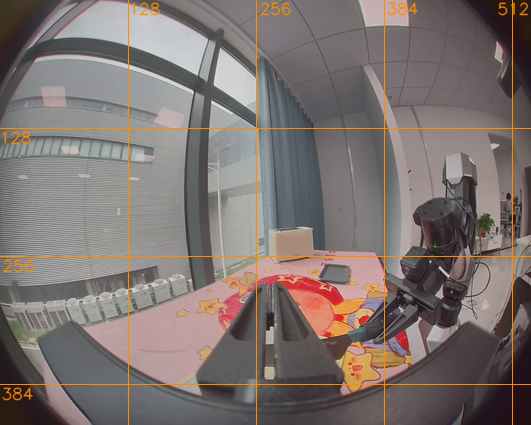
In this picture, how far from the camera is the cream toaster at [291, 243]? roughly 0.72 m
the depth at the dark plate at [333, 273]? roughly 0.52 m
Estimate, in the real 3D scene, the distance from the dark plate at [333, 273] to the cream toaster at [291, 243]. roughly 0.26 m
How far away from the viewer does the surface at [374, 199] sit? roughly 2.14 m
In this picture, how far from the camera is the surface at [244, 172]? roughly 1.25 m
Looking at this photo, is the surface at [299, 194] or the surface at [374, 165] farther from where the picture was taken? the surface at [374, 165]
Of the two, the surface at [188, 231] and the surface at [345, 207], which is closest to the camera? the surface at [188, 231]
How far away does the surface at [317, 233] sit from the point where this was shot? roughly 2.21 m
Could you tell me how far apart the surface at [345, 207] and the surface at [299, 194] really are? roughly 1.28 m
